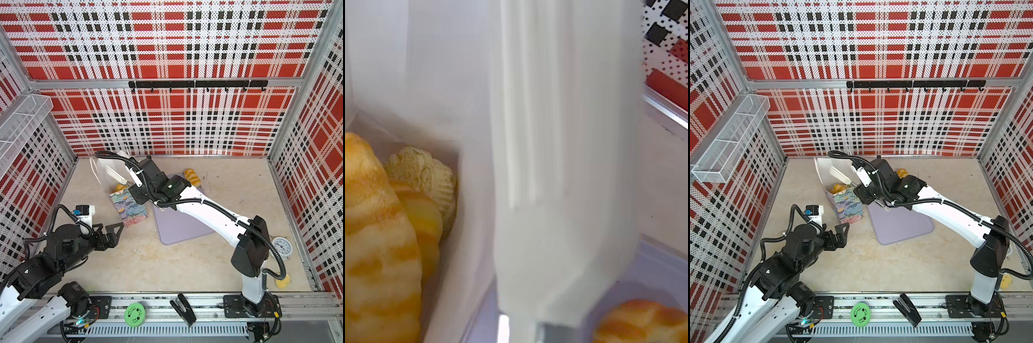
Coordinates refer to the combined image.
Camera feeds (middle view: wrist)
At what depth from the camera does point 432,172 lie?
0.348 meters

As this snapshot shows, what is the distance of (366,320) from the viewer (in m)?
0.255

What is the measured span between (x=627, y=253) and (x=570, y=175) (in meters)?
0.014

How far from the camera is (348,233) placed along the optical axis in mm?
247

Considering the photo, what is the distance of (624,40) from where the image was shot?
0.065m

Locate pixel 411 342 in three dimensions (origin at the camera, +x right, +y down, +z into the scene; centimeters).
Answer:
(-7.7, 12.1, 27.9)

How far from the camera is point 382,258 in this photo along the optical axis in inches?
10.01

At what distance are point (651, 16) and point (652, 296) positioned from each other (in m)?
0.295

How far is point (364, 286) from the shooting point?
251 mm

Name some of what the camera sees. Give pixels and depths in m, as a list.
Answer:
- striped bread (365,258): 0.249 m

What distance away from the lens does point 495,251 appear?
0.244 feet

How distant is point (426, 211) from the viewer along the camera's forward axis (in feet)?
1.018

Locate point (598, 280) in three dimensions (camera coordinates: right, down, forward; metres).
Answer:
(0.011, 0.016, 0.066)
